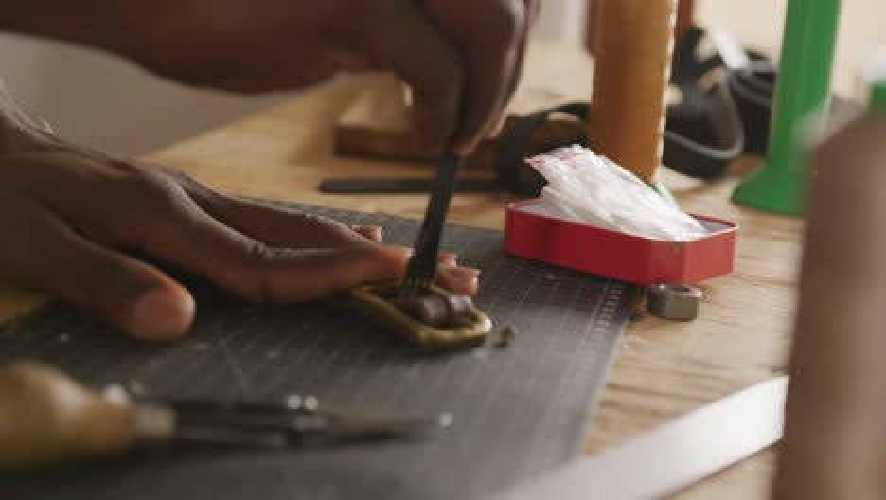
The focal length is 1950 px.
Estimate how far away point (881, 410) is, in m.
0.549
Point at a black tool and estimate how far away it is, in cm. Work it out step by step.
Pixel: (432, 226)
Edges: (415, 288), (451, 154)
Apparent span = sqrt((451 - 415)^2 + (288 - 154)^2) = 139 px
True span: about 5.2 cm
Distance from the camera = focal length * true span / apparent span = 1950 * 5.2 / 139 = 72.9 cm
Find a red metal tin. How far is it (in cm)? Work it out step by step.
Pixel: (620, 249)
Edges: (506, 235), (733, 262)
Apparent span = sqrt((733 - 506)^2 + (262 - 235)^2) = 229 px
True span: about 9.2 cm
Distance from the camera = focal length * true span / apparent span = 1950 * 9.2 / 229 = 78.3 cm
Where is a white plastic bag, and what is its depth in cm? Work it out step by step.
Pixel: (608, 197)
Edges: (529, 161), (703, 235)
Apparent span = sqrt((703 - 529)^2 + (235 - 161)^2) = 189 px
True span: about 7.8 cm
Distance from the camera = focal length * true span / apparent span = 1950 * 7.8 / 189 = 80.5 cm
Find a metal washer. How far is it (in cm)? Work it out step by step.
Pixel: (674, 302)
Edges: (646, 300), (699, 302)
Apparent span = sqrt((699 - 646)^2 + (302 - 300)^2) = 53 px
True span: about 2.1 cm
Distance from the camera = focal length * true span / apparent span = 1950 * 2.1 / 53 = 77.3 cm
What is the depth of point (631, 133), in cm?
89.2
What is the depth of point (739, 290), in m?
0.801
